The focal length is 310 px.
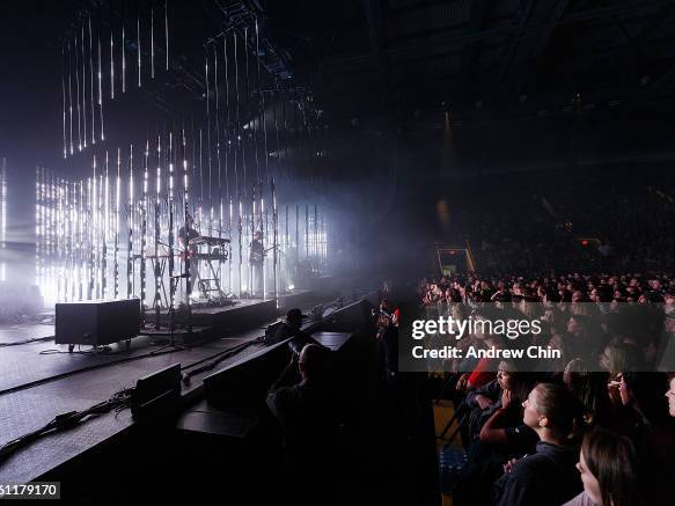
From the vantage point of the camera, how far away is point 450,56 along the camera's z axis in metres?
10.7

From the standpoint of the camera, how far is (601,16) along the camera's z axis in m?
8.43

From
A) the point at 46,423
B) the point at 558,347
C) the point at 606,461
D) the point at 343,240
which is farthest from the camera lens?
the point at 343,240

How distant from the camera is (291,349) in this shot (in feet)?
10.6

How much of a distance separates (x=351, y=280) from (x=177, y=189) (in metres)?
8.04

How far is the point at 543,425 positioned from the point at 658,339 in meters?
3.67

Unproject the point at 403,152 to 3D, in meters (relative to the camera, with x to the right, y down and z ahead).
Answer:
(3.35, -5.12, 16.05)

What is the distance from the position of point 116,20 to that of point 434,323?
7.54 m

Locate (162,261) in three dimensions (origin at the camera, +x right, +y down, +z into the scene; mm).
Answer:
(-3809, 180, 6801)

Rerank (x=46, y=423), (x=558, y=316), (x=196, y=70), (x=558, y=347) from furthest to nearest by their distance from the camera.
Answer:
(x=196, y=70)
(x=558, y=316)
(x=558, y=347)
(x=46, y=423)

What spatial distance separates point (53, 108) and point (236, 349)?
5.91m

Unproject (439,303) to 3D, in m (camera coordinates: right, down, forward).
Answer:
(1.99, 1.00, 6.17)

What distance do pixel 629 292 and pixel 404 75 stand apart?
992 centimetres

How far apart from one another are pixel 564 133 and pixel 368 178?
995cm

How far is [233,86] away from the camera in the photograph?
320 inches

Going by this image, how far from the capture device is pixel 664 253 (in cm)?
1381

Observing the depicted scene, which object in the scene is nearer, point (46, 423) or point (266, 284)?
point (46, 423)

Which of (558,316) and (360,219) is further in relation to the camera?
(360,219)

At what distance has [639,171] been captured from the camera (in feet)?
53.1

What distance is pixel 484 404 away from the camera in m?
2.51

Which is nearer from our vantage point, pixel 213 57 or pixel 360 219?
pixel 213 57

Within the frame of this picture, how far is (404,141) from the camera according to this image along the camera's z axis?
52.4ft

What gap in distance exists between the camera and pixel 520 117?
14361mm
